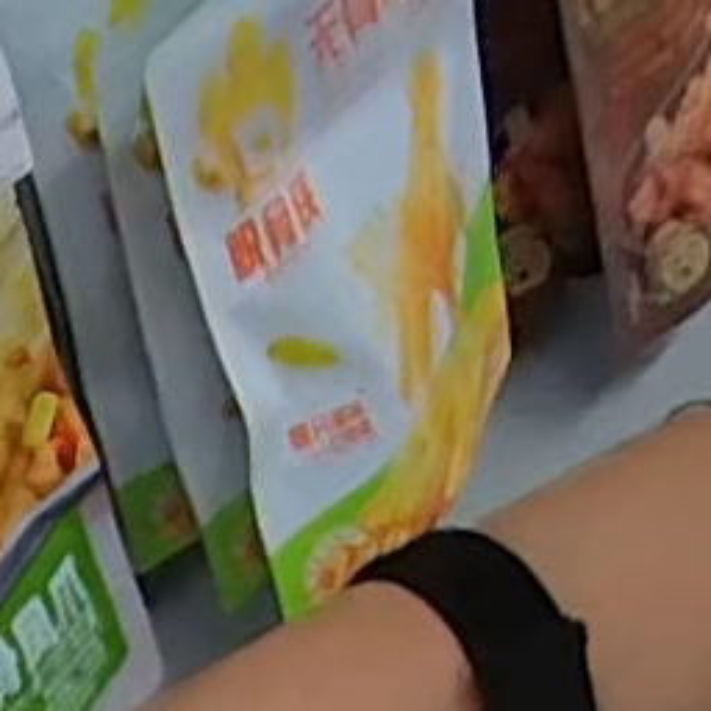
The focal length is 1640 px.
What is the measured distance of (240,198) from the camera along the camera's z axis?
47.4 cm

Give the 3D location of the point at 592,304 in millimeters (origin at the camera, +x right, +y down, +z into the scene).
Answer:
(109, -24, 766)

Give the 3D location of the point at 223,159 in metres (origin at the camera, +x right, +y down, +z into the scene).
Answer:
(-0.037, -0.056, 0.464)

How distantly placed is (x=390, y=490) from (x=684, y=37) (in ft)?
0.725

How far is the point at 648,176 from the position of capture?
0.673 m

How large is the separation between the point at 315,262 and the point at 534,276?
23.0 centimetres

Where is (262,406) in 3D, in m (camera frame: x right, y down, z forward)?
(-0.029, 0.016, 0.519)

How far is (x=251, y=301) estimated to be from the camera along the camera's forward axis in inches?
19.42

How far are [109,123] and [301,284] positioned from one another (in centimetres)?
8.4

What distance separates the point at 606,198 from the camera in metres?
0.668

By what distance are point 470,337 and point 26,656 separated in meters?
0.211

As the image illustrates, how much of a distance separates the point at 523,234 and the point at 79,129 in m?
0.267

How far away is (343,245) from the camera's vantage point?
0.519 metres

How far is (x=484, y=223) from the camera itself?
1.993 feet

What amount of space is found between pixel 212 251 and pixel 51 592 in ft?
0.398

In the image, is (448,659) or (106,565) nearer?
(448,659)

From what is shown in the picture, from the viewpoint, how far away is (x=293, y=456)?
0.539 metres

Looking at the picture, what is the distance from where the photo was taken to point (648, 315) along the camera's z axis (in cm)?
70.7

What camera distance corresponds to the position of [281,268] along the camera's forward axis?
496 mm

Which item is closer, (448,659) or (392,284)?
(448,659)
